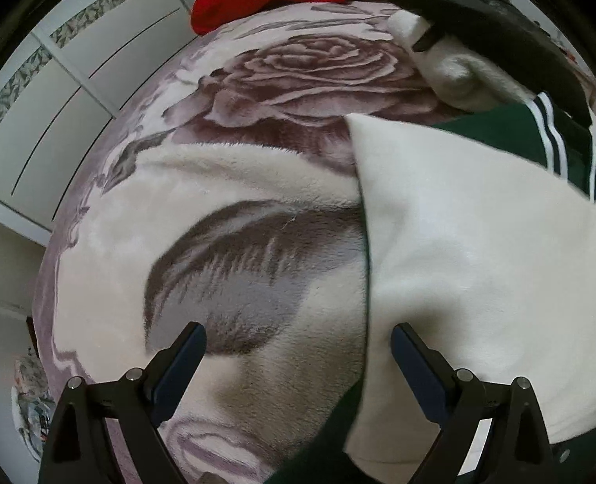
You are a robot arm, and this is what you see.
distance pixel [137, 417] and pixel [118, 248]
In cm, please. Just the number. 26.5
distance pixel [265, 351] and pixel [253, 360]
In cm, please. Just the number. 1.2
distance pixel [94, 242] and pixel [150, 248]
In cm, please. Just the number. 15.5
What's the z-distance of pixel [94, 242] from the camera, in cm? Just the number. 26.2
